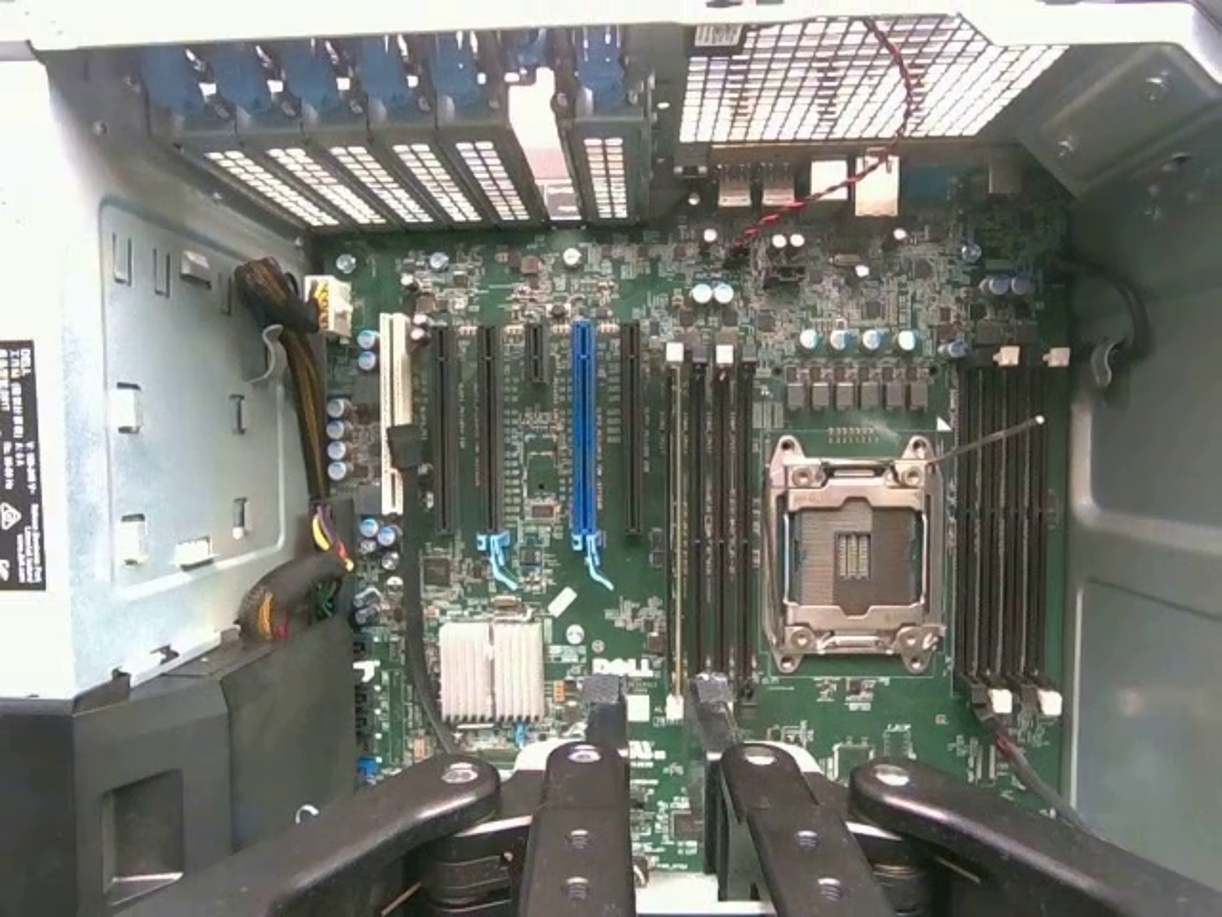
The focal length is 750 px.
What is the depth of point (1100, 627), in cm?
30.6
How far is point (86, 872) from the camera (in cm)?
19.7
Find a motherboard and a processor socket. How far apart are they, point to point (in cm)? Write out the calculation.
Motherboard: pixel (690, 419), depth ≈ 33.0 cm
Processor socket: pixel (854, 553), depth ≈ 32.8 cm
Offset across the image ≈ 9.3 cm
Depth offset = 33.0 − 32.8 = 0.2 cm
Total distance = √(offset across the image² + depth offset²) = √(9.3² + 0.2²) = 9.3 cm
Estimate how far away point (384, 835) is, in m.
0.085
